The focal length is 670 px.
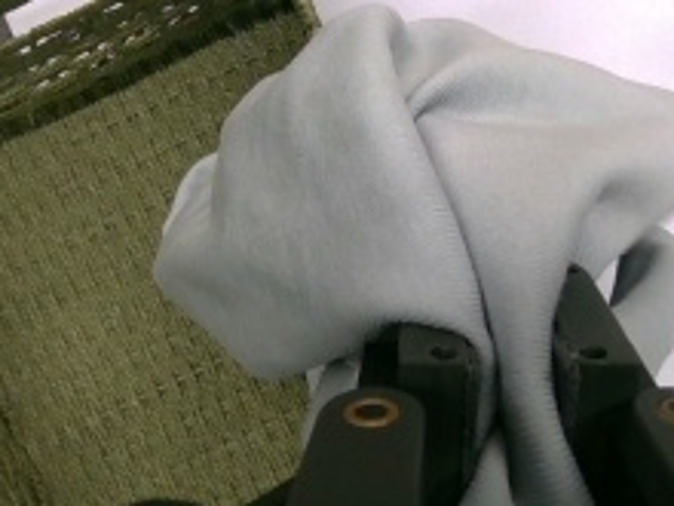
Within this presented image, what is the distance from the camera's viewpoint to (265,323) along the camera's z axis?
12.4cm

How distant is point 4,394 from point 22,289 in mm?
61

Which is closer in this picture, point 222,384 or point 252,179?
point 252,179

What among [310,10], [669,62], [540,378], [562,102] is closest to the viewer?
[540,378]

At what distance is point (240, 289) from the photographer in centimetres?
12.5

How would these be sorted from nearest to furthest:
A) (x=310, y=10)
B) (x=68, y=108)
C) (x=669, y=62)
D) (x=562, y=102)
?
1. (x=562, y=102)
2. (x=310, y=10)
3. (x=669, y=62)
4. (x=68, y=108)

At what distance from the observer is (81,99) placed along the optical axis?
1.370 feet

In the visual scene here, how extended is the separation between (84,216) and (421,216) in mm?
359

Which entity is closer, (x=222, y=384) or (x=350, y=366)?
(x=350, y=366)

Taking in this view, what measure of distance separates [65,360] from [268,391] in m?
0.119

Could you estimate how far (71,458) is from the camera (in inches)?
15.93

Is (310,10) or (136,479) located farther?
(136,479)

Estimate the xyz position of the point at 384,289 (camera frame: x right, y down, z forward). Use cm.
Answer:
(0.7, 0.5, 9.4)

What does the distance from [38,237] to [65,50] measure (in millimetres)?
111

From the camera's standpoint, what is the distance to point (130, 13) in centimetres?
36.8

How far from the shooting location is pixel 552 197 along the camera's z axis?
0.092 m

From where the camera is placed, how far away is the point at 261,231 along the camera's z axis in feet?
0.382

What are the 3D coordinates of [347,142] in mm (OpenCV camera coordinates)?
(2, -16, 98)

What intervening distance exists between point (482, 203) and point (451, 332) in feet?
0.061

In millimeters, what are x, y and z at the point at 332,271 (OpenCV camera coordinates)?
(0, 3, 102)

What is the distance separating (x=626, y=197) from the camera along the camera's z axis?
0.358 feet

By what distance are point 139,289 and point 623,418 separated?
1.195 ft

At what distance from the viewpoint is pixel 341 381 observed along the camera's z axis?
11.9 cm
